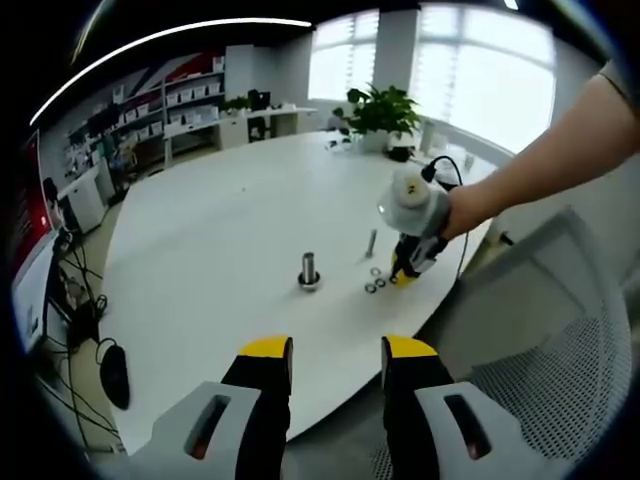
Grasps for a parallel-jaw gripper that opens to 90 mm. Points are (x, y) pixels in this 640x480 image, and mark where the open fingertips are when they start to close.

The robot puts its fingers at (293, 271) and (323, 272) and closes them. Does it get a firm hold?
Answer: Yes

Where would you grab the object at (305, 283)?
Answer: [[291, 272], [325, 268]]

